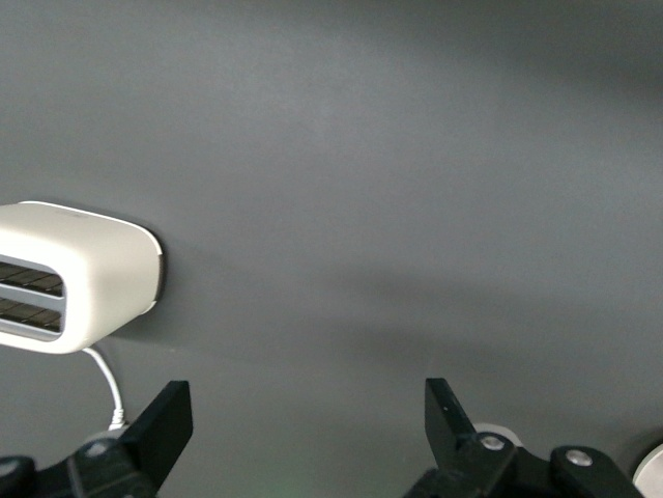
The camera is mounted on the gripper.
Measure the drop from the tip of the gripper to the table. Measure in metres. 0.394
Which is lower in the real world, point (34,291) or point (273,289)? point (273,289)
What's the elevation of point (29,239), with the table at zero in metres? 0.161
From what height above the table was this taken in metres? 0.541
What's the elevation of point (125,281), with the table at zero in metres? 0.098
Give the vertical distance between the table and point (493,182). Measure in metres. 0.000
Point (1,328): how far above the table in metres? 0.158
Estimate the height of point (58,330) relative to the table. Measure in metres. 0.150
